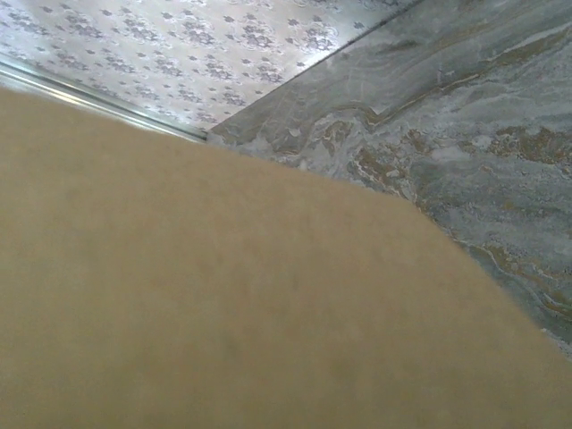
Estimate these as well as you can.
Range to point (469, 180)?
A. 17.5 cm
B. 31.3 cm
B
How far away does point (512, 188) sit from the point where this was shot?
A. 28.4 cm
B. 133.2 cm
C. 61.6 cm
D. 288.4 cm
A
Going by depth from the camera, is point (318, 125) the nearer one relative to point (508, 230)?
A. Yes
B. No
B
is point (501, 187) nearer to camera compared to point (267, 131)
A. Yes
B. No
A
Tell me the distance from the viewpoint to point (407, 40).
A. 40.4 cm
B. 28.3 cm
C. 19.9 cm
A
How far is point (407, 40) located from point (508, 230)?
A. 16.3 cm
B. 25.2 cm
C. 39.0 cm
B
Find the distance between point (318, 125) and point (512, 188).
A. 27.9 cm
B. 57.5 cm
A
